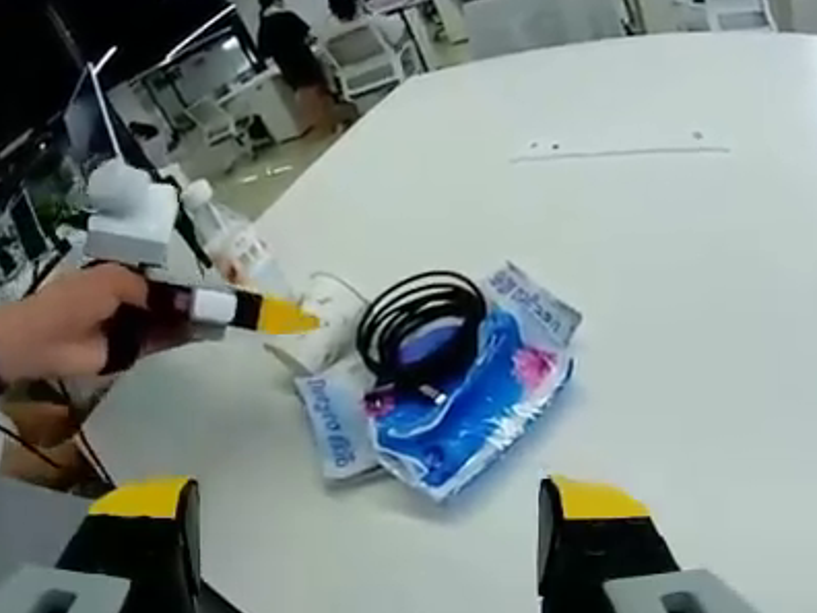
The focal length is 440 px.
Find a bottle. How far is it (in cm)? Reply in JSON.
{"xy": [238, 250], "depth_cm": 43.6}
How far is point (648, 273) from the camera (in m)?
0.298
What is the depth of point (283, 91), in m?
4.028
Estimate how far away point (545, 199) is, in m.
0.437
